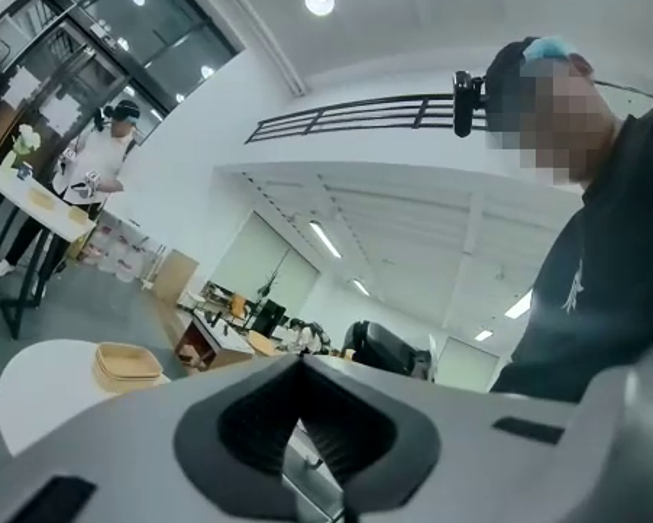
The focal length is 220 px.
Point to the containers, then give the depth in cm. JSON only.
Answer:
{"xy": [126, 364], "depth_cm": 41.0}

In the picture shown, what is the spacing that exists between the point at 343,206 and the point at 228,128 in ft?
8.438

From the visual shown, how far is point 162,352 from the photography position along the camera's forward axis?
1619 mm

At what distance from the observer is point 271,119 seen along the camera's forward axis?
11.628 feet

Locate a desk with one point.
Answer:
(52, 209)

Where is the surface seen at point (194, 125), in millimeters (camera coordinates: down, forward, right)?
(-2273, 2842, -2126)

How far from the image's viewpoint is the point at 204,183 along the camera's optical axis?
128.95 inches

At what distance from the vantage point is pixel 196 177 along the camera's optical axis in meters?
3.128

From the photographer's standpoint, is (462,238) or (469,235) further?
(462,238)

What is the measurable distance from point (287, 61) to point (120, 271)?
4.755m

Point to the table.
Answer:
[38, 390]

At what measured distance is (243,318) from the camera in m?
4.772

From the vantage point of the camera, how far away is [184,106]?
2.614 metres

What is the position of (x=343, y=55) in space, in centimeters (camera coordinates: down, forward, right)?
(-350.7, 291.3, 41.4)

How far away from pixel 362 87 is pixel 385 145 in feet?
7.033

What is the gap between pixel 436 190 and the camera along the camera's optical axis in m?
1.961

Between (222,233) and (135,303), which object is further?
(222,233)

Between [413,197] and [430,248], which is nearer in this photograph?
[413,197]

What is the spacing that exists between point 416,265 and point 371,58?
3482 millimetres

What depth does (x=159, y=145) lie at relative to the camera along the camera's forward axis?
252.5cm
